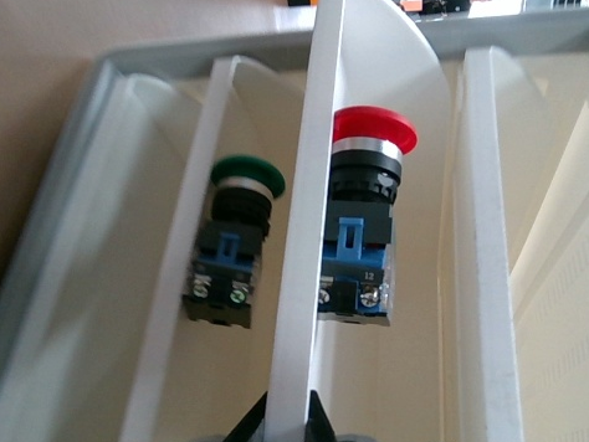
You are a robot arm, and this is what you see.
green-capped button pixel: (245,179)
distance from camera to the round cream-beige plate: No round cream-beige plate visible.
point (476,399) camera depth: 16.7 centimetres.
